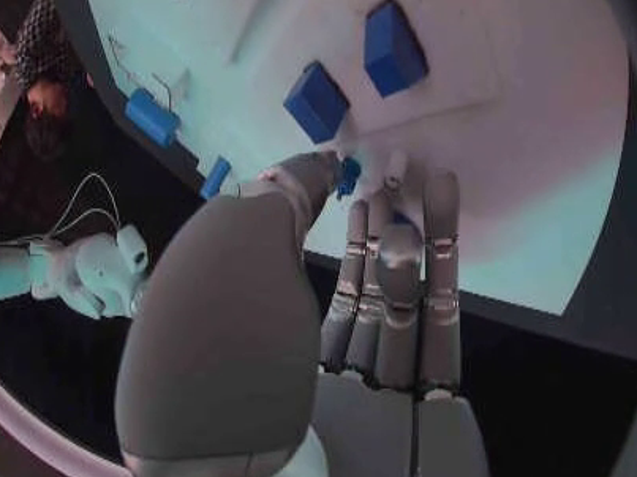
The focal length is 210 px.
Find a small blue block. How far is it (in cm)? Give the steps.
Location: (318, 105)
Edges: (299, 81), (337, 128)
Size in pixels = √((337 − 299)² + (128 − 81)²) = 60 px
Physical size ≈ 2.0 cm
Depth = focal length × physical size ÷ size in pixels = 210 × 2.0 ÷ 60 = 7.0 cm
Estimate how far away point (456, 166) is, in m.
0.076
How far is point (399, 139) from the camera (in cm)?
8.6
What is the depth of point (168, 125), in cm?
19.3
